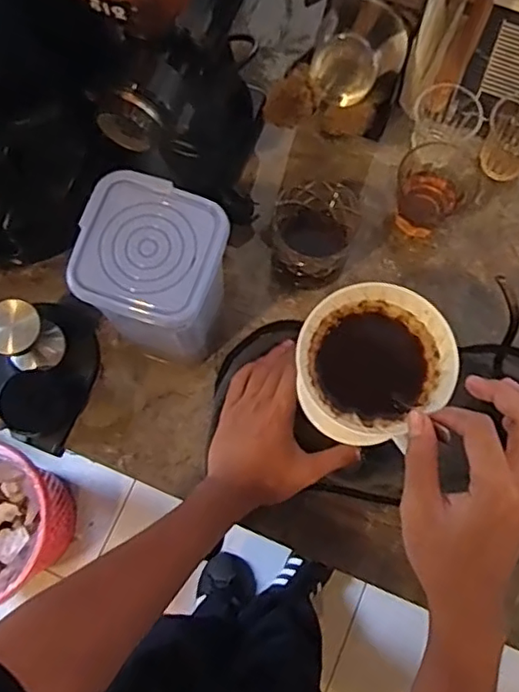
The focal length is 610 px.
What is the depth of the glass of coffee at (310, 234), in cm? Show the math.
Opposite edges: (315, 180), (315, 288)
Real size ≈ 11.0 cm
Apparent size = 288 - 180 = 108 px
Depth = focal length × real size / apparent size = 610 × 11.0 / 108 = 62.1 cm
